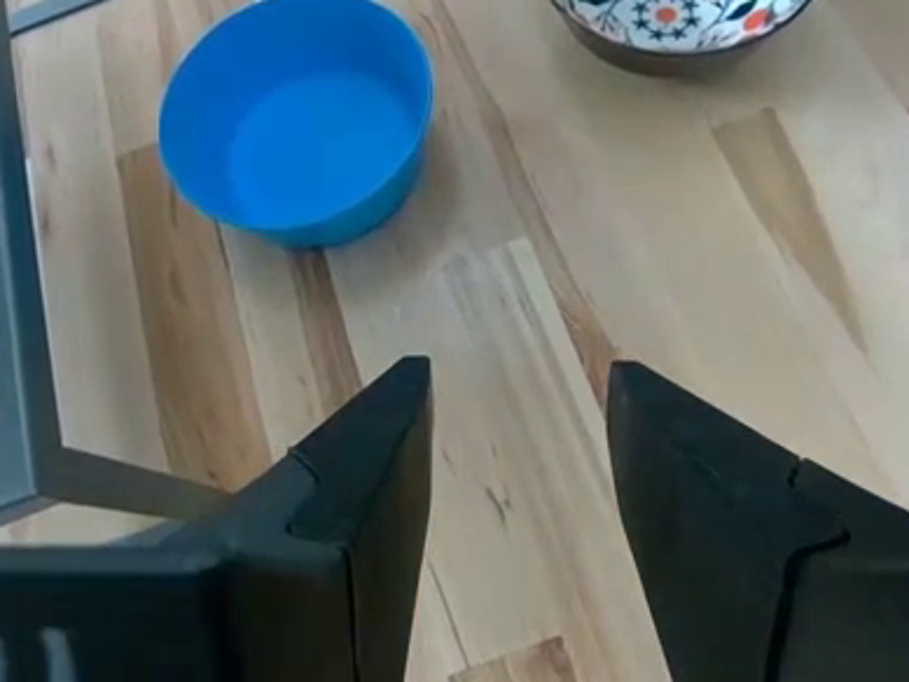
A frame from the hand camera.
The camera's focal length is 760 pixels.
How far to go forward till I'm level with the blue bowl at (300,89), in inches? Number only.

11.5

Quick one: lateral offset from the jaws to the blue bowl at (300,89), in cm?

left 9.4

